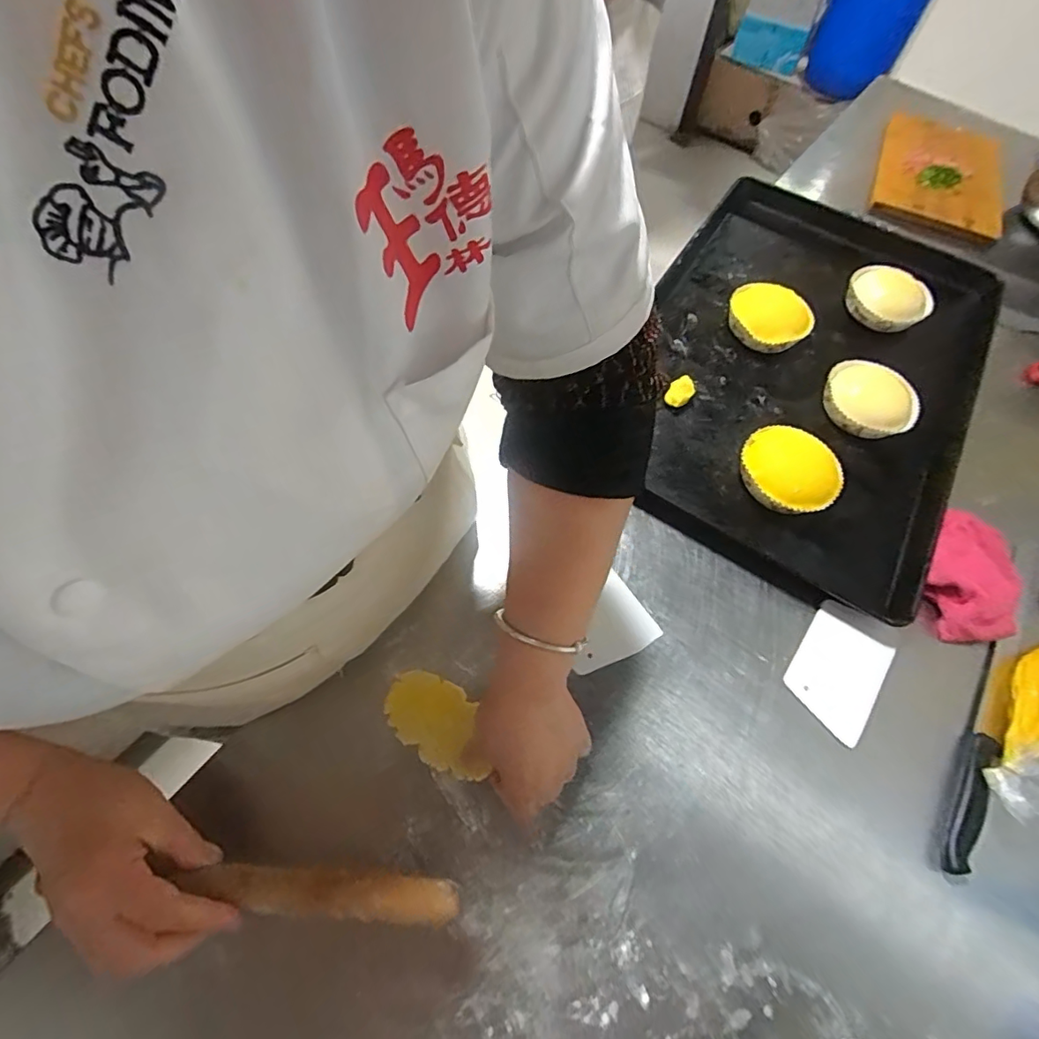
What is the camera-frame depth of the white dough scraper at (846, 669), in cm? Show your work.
Edges: (892, 646), (841, 744)
Physical size across the line of sight: about 10.7 cm
Size in the image = sqrt((892 - 841)^2 + (744 - 646)^2) = 110 px
Focal length: about 530 px
Distance = focal length * physical size / size in the image = 530 * 10.7 / 110 = 51.6 cm
